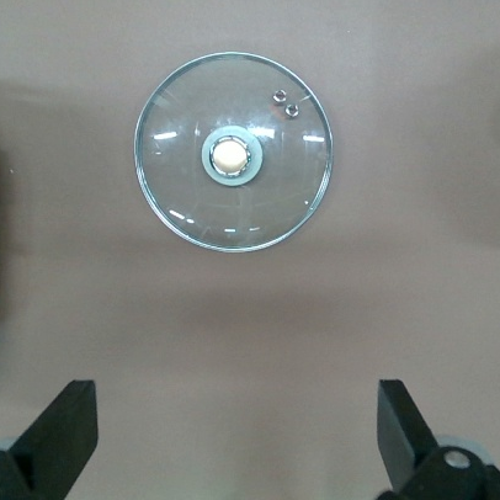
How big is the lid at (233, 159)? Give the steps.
Physical span ≈ 23.9 cm
Edge pixels: (233, 53), (233, 250)
Span in pixels = 250 - 53 = 197 px
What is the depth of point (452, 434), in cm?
64.1
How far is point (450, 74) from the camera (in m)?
0.566
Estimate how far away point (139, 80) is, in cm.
56.9
